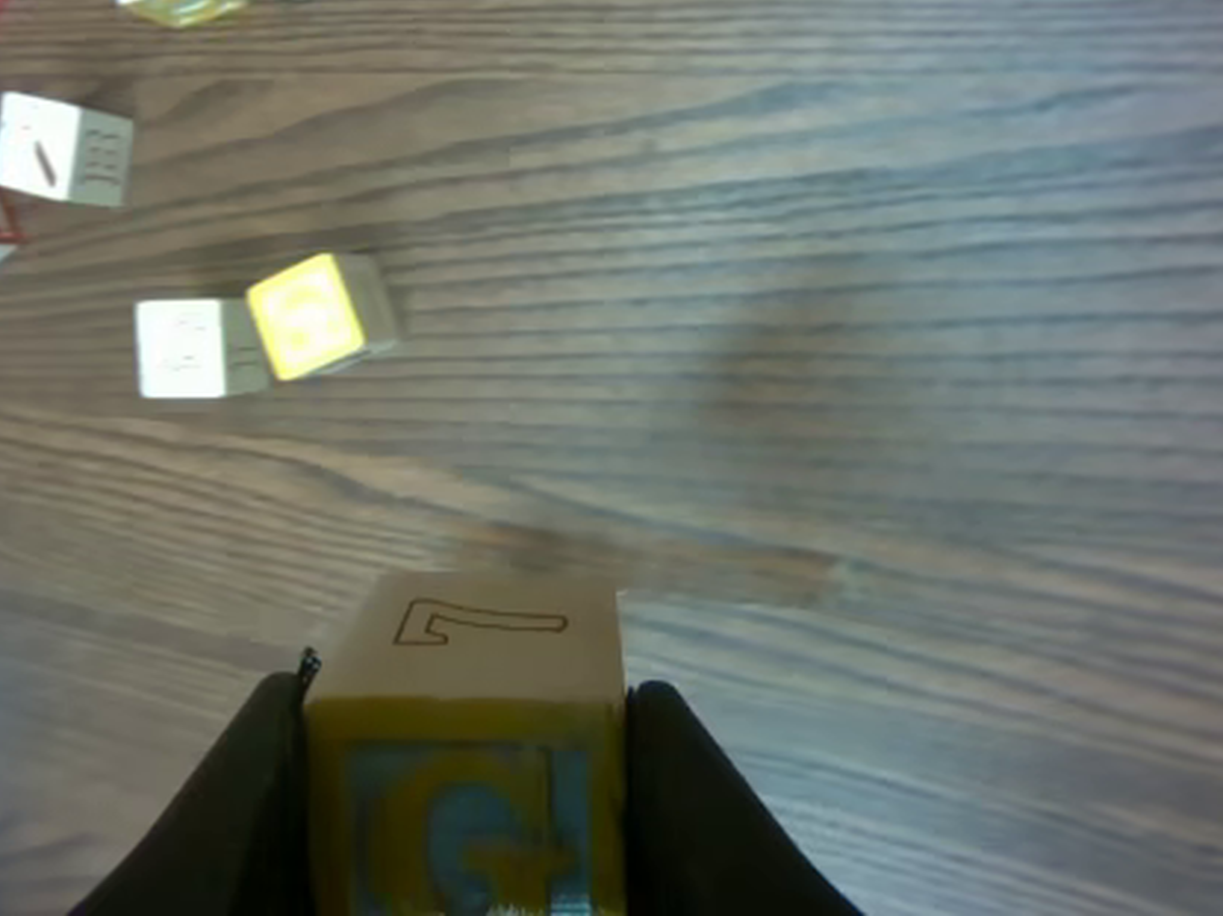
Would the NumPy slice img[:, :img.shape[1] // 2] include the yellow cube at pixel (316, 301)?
yes
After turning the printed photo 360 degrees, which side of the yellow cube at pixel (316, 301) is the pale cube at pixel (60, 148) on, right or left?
left
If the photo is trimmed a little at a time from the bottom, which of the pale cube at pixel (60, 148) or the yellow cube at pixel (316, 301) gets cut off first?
the yellow cube
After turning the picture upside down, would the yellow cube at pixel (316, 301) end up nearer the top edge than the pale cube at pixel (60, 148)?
yes
